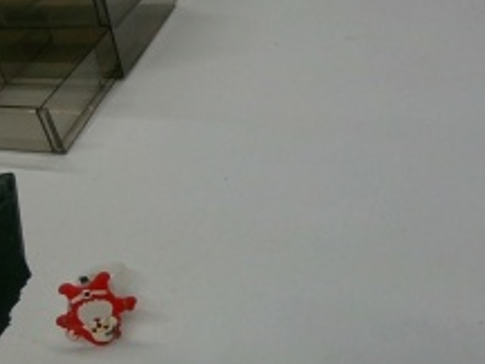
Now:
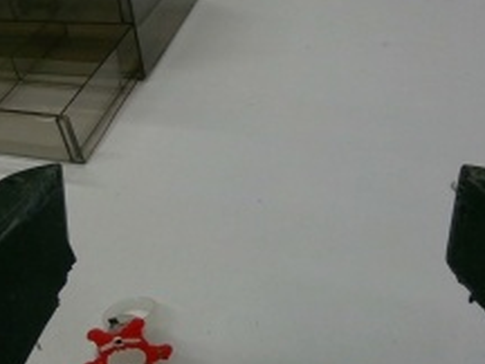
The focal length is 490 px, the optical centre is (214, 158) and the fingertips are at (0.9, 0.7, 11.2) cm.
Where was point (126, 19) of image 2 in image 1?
[103, 22]
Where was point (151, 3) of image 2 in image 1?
[127, 7]
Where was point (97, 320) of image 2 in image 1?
[69, 278]
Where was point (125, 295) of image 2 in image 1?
[97, 261]
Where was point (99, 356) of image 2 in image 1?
[70, 308]
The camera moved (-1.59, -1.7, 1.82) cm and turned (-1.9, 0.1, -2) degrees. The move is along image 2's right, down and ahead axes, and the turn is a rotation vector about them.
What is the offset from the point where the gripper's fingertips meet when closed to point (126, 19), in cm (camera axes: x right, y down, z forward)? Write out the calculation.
Same point in image 1: (103, 22)
Lens distortion: small
With the camera's turn undone = (103, 22) rotated by (1.9, -0.1, 2) degrees = (106, 0)
Parallax in x = 106 − 126 = -20 px
Pixels from centre = 106 − 214 = -108 px
Depth = (focal length × move right − pixels from centre × move ahead) ÷ parallax = (490 × (-1.59) − (-108) × 1.82) ÷ (-20) = (-779.1 − (-196.56)) ÷ (-20) = -582.54 ÷ (-20) = 29.1 cm
Right of the camera = (x − centre x) × depth ÷ focal length = (126 − 214) × 29.1 ÷ 490 = -5.2 cm
Down from the camera = (y − centre y) × depth ÷ focal length = (19 − 158) × 29.1 ÷ 490 = -8.3 cm
Offset = (right, down, depth) − fingertips = (-5.2, -8.3, 29.1) − (0.9, 0.7, 11.2) = (-6.1, -9.0, 17.9) cm
Is that point where the fingertips would close? no
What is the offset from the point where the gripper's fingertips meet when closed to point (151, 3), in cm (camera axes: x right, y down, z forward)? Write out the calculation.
Same point in image 1: (127, 7)
Lens distortion: small
With the camera's turn undone = (127, 7) rotated by (1.9, -0.1, 2) degrees = (131, -14)
Parallax in x = 131 − 151 = -20 px
Pixels from centre = 131 − 214 = -83 px
Depth = (focal length × move right − pixels from centre × move ahead) ÷ parallax = (490 × (-1.59) − (-83) × 1.82) ÷ (-20) = (-779.1 − (-151.06)) ÷ (-20) = -628.04 ÷ (-20) = 31.4 cm
Right of the camera = (x − centre x) × depth ÷ focal length = (151 − 214) × 31.4 ÷ 490 = -4.0 cm
Down from the camera = (y − centre y) × depth ÷ focal length = (3 − 158) × 31.4 ÷ 490 = -9.9 cm
Offset = (right, down, depth) − fingertips = (-4.0, -9.9, 31.4) − (0.9, 0.7, 11.2) = (-4.9, -10.6, 20.2) cm
Is that point where the fingertips would close? no
